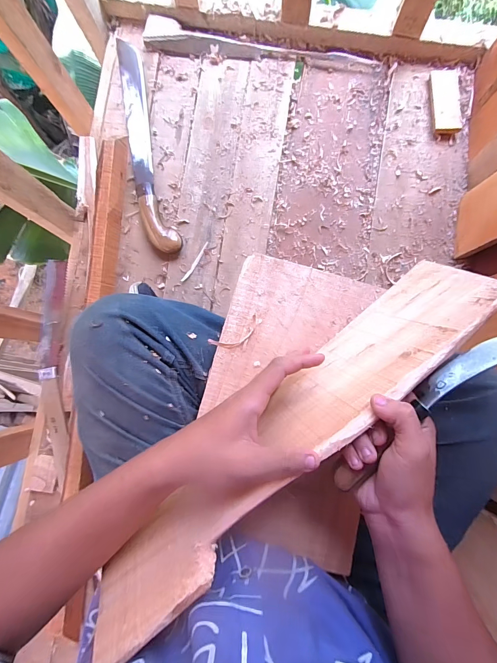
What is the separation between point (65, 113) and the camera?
56.5 centimetres

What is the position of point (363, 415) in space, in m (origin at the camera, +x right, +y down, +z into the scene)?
(0.095, 0.069, 0.266)

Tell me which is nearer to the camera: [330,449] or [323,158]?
[330,449]

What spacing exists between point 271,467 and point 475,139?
2.232 feet

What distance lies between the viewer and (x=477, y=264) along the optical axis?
1.802 feet

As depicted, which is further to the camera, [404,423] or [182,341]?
[182,341]

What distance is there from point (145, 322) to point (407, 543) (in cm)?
31.5

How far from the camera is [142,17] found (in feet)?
2.023

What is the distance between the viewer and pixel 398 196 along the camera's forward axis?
59.0 centimetres

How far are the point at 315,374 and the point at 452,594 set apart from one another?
7.94 inches

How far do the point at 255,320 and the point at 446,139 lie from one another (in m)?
0.533

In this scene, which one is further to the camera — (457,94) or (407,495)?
(457,94)

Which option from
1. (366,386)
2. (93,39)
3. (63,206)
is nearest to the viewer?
(366,386)

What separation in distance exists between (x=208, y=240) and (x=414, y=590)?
21.70 inches

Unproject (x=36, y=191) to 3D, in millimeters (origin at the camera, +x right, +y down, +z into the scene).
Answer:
(-332, -219, 505)

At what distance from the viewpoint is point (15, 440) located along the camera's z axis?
55.2 cm

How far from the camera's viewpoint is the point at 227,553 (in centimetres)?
30.9

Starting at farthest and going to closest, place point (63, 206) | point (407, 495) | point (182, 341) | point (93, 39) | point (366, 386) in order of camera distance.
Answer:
point (93, 39) > point (63, 206) > point (182, 341) > point (366, 386) > point (407, 495)

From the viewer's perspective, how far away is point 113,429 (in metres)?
0.370

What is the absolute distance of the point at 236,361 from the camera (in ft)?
1.256

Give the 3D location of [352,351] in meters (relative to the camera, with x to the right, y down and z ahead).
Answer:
(0.109, 0.021, 0.338)

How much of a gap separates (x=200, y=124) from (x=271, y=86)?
6.17 inches

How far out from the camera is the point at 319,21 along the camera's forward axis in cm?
58.3
